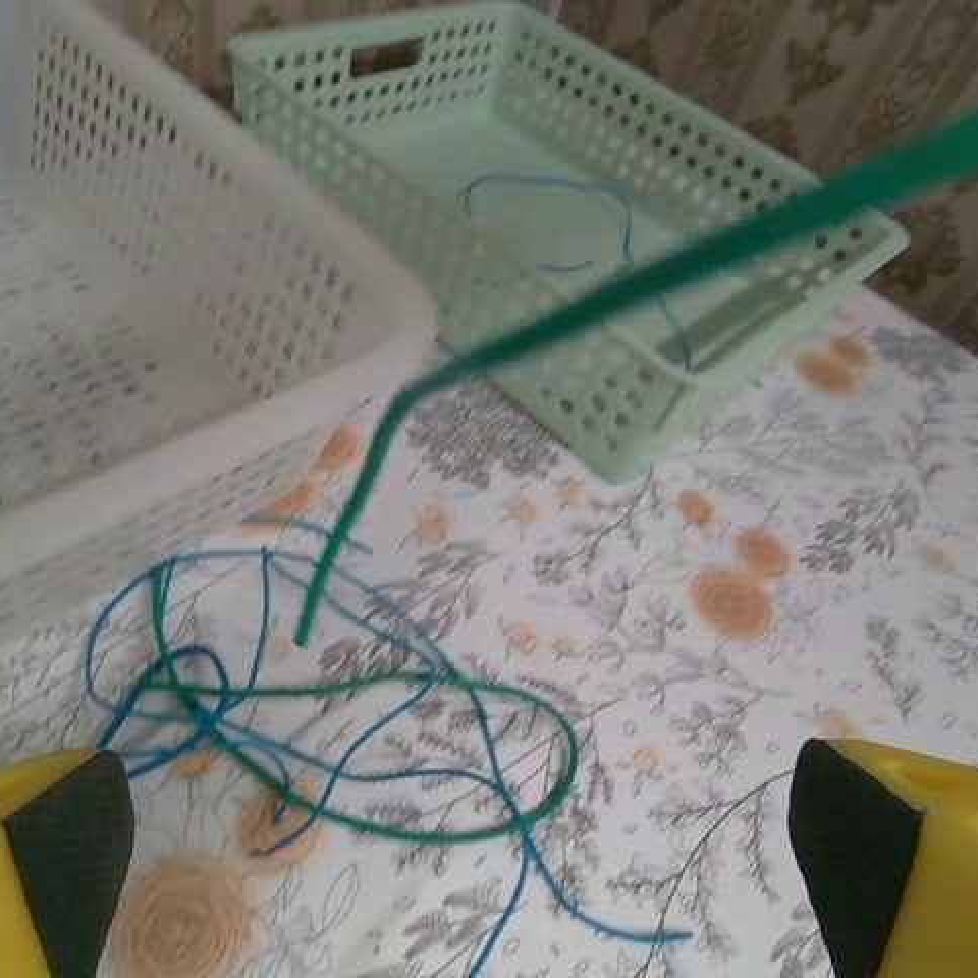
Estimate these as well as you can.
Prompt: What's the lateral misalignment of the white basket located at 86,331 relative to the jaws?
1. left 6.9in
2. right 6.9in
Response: 1

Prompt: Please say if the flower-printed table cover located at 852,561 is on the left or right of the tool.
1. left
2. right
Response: 2

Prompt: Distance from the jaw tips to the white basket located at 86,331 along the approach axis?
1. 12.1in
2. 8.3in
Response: 1

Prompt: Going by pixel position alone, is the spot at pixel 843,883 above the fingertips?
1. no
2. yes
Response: 1

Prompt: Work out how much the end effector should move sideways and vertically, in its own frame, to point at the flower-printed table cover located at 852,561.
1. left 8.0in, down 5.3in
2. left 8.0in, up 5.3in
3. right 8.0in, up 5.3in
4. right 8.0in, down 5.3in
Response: 4

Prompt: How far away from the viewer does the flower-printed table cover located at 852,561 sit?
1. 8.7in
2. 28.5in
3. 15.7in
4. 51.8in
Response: 3

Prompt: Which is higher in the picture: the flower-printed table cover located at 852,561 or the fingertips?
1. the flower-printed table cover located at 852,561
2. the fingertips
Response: 1

